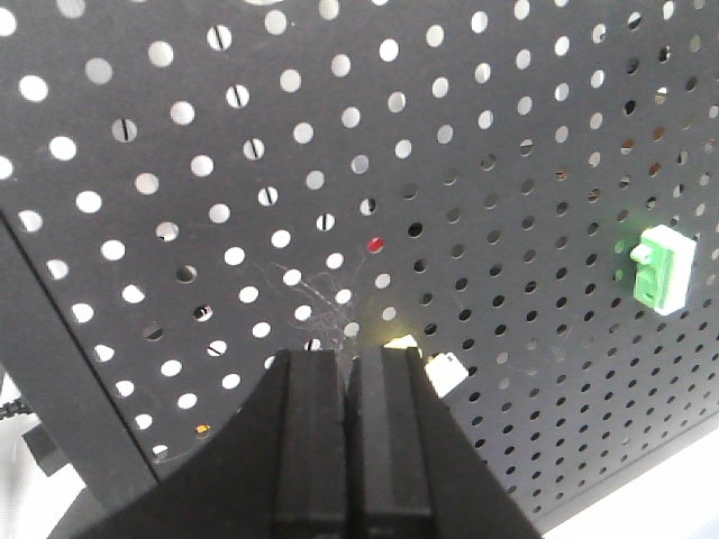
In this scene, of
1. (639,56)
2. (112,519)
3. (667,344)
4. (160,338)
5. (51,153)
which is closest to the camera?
(112,519)

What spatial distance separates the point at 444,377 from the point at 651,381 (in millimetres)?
156

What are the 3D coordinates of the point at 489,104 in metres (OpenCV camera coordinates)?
(0.049, -0.048, 0.190)

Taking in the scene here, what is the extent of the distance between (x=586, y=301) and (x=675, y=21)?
0.12m

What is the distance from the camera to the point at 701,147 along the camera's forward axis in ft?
0.80

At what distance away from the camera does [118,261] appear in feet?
0.55

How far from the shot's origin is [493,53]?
0.18 m

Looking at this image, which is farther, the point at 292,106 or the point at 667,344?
the point at 667,344

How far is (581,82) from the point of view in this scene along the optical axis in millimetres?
203

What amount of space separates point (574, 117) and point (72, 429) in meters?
0.21

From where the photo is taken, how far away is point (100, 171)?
156 mm

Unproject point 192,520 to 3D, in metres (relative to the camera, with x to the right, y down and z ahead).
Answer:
(-0.017, 0.031, 0.062)

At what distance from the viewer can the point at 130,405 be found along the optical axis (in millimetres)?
191

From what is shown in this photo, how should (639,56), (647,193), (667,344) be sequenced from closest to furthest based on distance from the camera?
1. (639,56)
2. (647,193)
3. (667,344)

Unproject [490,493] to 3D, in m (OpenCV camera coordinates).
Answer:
(0.018, 0.032, 0.071)

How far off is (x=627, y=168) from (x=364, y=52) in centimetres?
13.0

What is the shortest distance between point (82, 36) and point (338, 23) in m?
0.07

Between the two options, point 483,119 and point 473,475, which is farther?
point 483,119

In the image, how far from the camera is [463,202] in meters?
0.20

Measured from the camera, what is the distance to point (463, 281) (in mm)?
224

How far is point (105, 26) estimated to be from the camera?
0.14m

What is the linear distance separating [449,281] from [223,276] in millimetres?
89

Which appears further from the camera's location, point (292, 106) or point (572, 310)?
point (572, 310)
